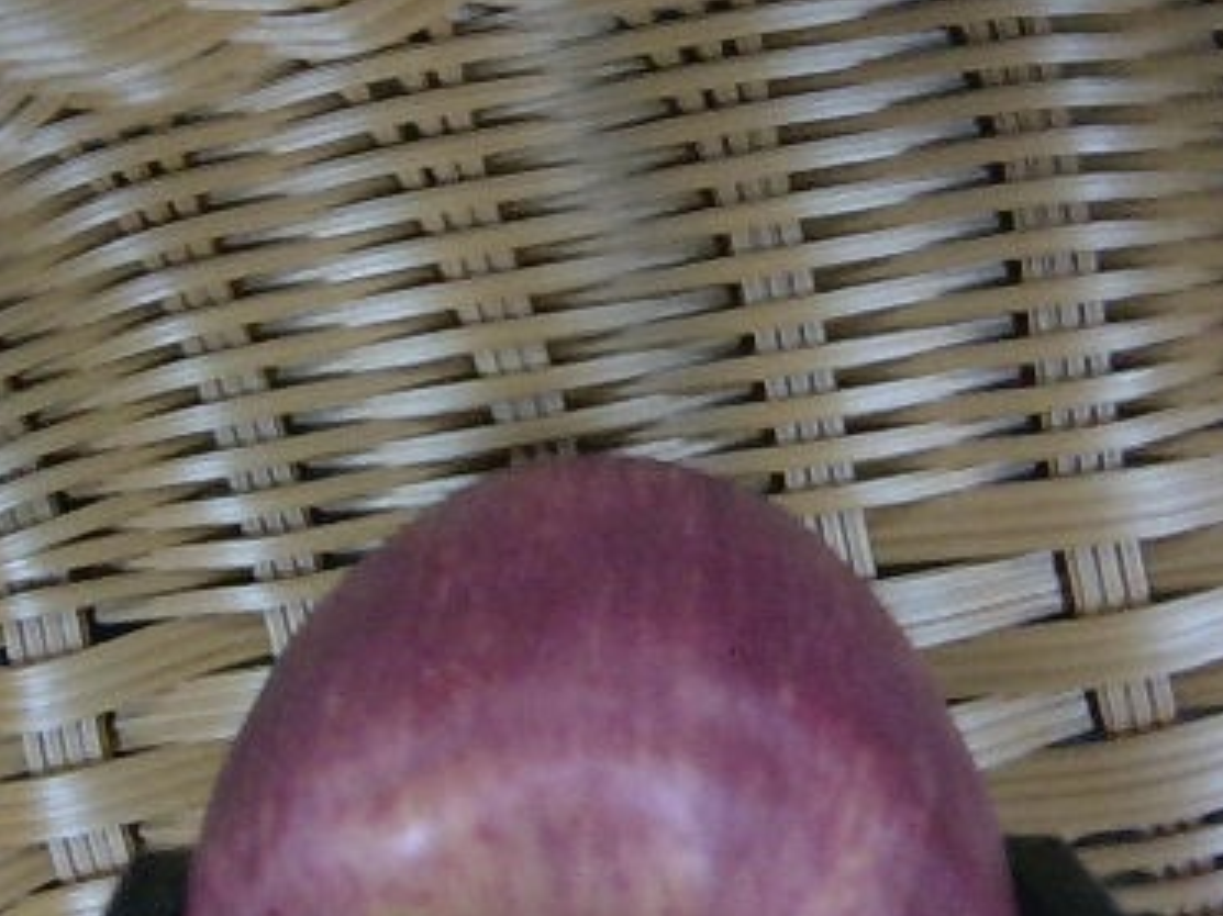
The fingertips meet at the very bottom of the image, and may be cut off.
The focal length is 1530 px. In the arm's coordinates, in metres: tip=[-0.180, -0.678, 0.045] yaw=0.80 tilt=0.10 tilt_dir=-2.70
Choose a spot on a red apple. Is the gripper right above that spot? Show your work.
Red apple: at (598, 835)
Spot straight below the gripper: (590, 900)
Offset right in the image ≈ 0.002 m
Offset up in the image ≈ 0.023 m
Image right, in the arm's axes = (cos(yaw), sin(yaw)) = (cos(0.80), sin(0.80)) = (0.697, 0.717)
Image up, in the arm's axes = (-sin(yaw), cos(yaw)) = (-0.717, 0.697)
Move = offset right × image right + offset up × image up = 0.002 × (0.697, 0.717) + 0.023 × (-0.717, 0.697) = (-0.015, 0.017) m
Target = tip + move = (-0.180, -0.678) + (-0.015, 0.017) = (-0.195, -0.661) m
Length of the move = √((-0.015)² + 0.017²) = 0.023 m
Lined up (within 0.02 m)? 0.023 ≥ 0.02, so no
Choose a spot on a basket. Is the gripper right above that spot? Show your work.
Basket: at (100, 77)
Spot straight below the gripper: (590, 900)
Offset right in the image ≈ -0.054 m
Offset up in the image ≈ 0.088 m
Image right, in the arm's axes = (cos(yaw), sin(yaw)) = (cos(0.80), sin(0.80)) = (0.697, 0.717)
Image up, in the arm's axes = (-sin(yaw), cos(yaw)) = (-0.717, 0.697)
Move = offset right × image right + offset up × image up = -0.054 × (0.697, 0.717) + 0.088 × (-0.717, 0.697) = (-0.101, 0.023) m
Target = tip + move = (-0.180, -0.678) + (-0.101, 0.023) = (-0.281, -0.655) m
Length of the move = √((-0.101)² + 0.023²) = 0.104 m
Lined up (within 0.02 m)? 0.104 ≥ 0.02, so no
